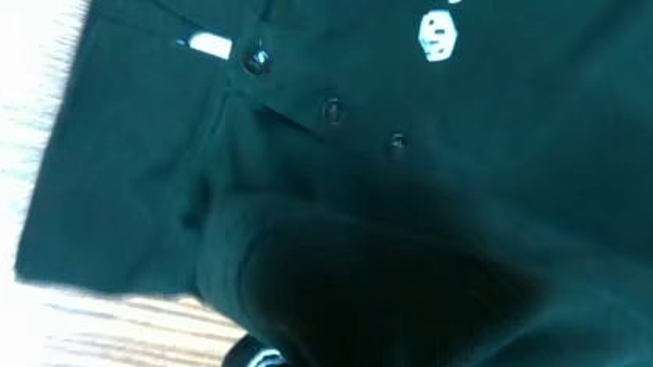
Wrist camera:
measured depth of the point at x=331, y=34	23.2 cm
depth of the point at x=39, y=285	21.8 cm
d(the point at x=331, y=34, the point at x=39, y=285)	16.3 cm
closer to camera (the point at x=17, y=210 vs the point at x=532, y=160)	the point at x=17, y=210
Euclidean distance the point at x=38, y=173 to the point at x=17, y=210	1.7 cm
true distance the point at x=122, y=36 to the point at x=69, y=92	3.0 cm
camera range to the point at x=122, y=36	20.6 cm
depth of the point at x=69, y=92	20.5 cm
